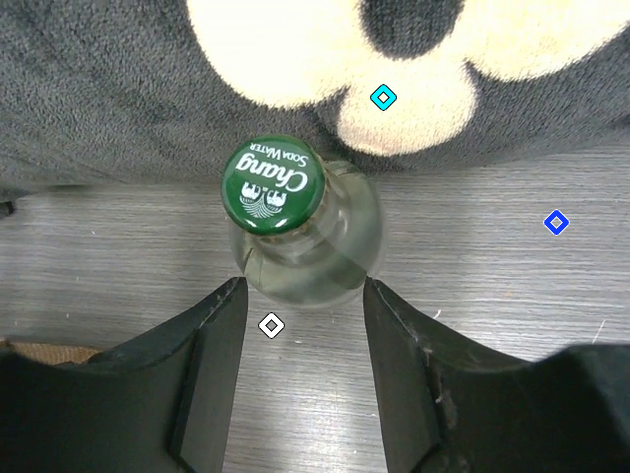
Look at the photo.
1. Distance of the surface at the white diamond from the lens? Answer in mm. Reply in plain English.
It's 258 mm away.
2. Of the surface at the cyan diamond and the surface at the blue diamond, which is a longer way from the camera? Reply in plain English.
That would be the surface at the blue diamond.
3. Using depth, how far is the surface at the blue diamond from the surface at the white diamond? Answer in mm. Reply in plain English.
approx 193 mm
